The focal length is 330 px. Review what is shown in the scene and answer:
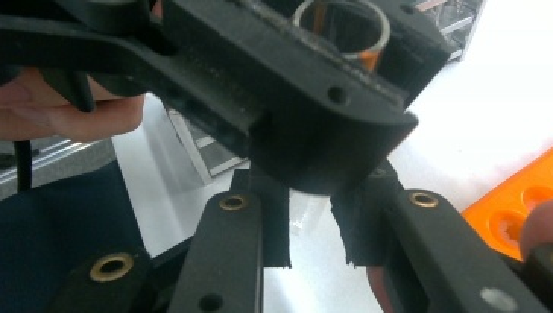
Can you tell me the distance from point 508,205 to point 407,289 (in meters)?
0.10

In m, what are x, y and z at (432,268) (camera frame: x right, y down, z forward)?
(0.031, 0.022, 0.064)

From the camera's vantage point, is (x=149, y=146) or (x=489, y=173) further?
(x=149, y=146)

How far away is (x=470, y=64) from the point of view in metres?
0.28

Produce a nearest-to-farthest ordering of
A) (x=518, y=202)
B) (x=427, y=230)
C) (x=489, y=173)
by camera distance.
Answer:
(x=427, y=230), (x=518, y=202), (x=489, y=173)

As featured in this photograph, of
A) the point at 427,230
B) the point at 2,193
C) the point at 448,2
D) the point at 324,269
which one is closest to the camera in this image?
the point at 427,230

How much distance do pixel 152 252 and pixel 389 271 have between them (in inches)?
6.27

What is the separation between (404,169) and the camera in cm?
22.0

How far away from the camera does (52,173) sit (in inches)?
45.32

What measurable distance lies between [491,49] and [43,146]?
4.639 ft

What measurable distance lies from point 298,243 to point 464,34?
0.706 ft

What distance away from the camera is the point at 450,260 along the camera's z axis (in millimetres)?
63

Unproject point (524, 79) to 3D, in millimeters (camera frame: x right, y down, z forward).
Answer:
(200, -62, 258)

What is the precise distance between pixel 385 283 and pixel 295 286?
3.89 inches

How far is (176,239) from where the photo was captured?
207 millimetres

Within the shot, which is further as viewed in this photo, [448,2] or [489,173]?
[448,2]

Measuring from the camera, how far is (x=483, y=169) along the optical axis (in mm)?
213

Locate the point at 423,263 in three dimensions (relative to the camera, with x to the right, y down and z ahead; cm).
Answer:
(3.0, 2.2, 6.7)

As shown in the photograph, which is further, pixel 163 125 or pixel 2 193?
pixel 2 193

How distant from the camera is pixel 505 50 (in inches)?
11.11

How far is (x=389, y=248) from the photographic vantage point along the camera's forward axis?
8.9 centimetres

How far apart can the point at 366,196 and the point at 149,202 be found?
0.18 m

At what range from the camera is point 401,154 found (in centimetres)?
22.7
